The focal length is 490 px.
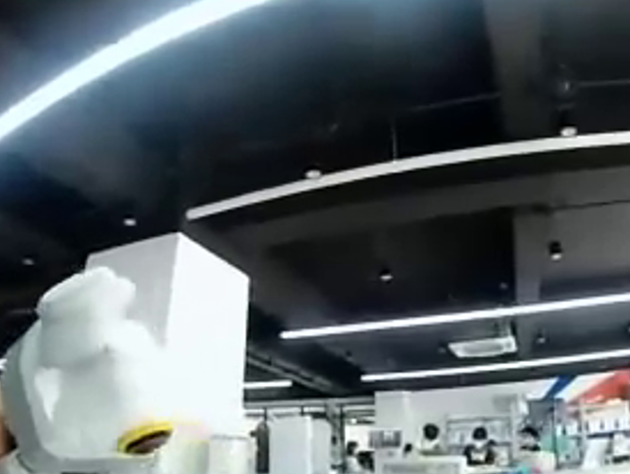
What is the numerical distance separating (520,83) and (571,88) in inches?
13.26

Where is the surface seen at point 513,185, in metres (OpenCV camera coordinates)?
(1.376, -0.393, 3.196)

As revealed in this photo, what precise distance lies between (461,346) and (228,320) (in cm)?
254.3

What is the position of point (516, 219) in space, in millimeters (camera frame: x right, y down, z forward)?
(1580, -171, 3624)

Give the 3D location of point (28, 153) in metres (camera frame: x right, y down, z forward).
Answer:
(-2.010, -0.662, 2.991)

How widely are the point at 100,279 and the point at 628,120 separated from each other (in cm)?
340.1

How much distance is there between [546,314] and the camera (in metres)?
4.842

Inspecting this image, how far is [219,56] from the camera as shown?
8.263 feet

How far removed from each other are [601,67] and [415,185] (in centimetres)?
150.5

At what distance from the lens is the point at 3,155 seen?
295.0 cm

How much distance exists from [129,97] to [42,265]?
231.4 cm

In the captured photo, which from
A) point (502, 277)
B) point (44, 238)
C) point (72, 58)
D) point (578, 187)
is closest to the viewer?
point (72, 58)

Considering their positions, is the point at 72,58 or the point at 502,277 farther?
the point at 502,277

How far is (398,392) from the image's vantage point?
516.9 centimetres

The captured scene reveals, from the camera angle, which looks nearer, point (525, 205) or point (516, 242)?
point (525, 205)

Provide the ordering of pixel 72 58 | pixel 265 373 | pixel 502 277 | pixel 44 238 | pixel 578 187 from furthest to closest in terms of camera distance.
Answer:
1. pixel 265 373
2. pixel 502 277
3. pixel 44 238
4. pixel 578 187
5. pixel 72 58

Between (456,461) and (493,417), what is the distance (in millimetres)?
3457

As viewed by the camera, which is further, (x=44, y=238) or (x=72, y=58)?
(x=44, y=238)

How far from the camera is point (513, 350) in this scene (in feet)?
16.490

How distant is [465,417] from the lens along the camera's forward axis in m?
4.985

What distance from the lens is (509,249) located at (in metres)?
4.089

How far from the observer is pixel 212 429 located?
3.328 metres

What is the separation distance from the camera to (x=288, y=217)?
3.611 m
